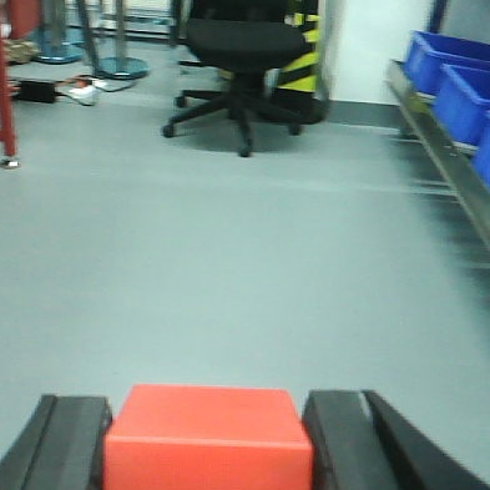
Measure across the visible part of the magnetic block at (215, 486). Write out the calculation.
Real span ~ 3.3 cm
Edges: (105, 485), (309, 488)
Span in the image = sqrt((309 - 105)**2 + (488 - 485)**2) = 204 px
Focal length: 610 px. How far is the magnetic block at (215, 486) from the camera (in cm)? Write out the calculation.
Depth = focal length * real span / span in the image = 610 * 3.3 / 204 = 9.9 cm
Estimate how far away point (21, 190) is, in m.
2.279
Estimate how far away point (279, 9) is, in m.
2.720
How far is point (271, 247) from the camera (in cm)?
201.4
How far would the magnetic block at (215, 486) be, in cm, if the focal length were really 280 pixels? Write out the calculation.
Depth = focal length * real span / span in the image = 280 * 3.3 / 204 = 4.5 cm
